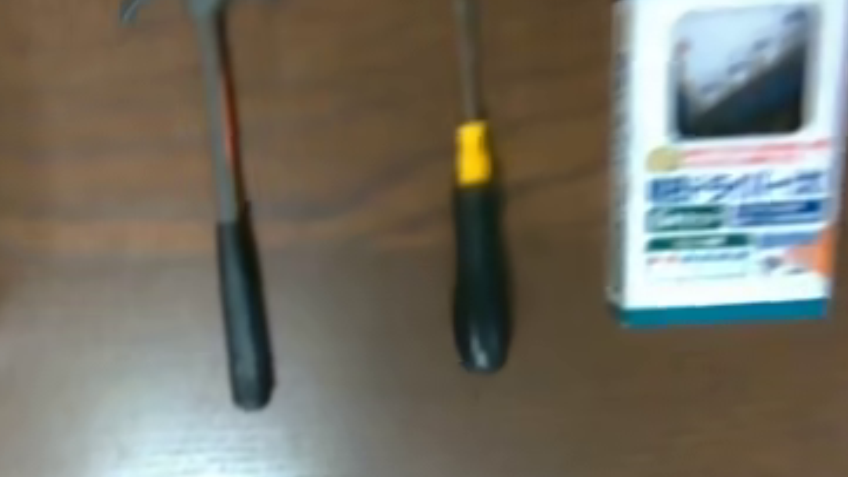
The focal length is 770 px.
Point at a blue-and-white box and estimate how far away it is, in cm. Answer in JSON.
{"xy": [738, 3], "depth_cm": 26.5}
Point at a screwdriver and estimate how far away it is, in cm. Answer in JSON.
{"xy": [485, 301], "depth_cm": 30.3}
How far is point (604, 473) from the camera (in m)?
0.334
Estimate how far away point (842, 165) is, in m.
0.296
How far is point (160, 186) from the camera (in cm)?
31.7
